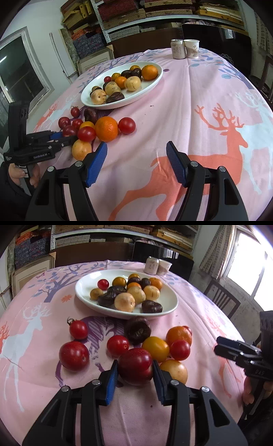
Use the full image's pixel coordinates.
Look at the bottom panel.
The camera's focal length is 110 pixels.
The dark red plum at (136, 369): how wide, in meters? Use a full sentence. Measured across, the dark red plum at (136, 369) comes to 0.036 m.
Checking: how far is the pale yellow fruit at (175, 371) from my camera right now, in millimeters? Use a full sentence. Measured from the camera, the pale yellow fruit at (175, 371) is 116 mm away.
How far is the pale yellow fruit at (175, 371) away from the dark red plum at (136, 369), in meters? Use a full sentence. The estimated distance from the dark red plum at (136, 369) to the pale yellow fruit at (175, 371) is 0.053 m.
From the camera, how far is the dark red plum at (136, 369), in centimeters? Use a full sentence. The camera is separated from the dark red plum at (136, 369) by 9.9 cm.
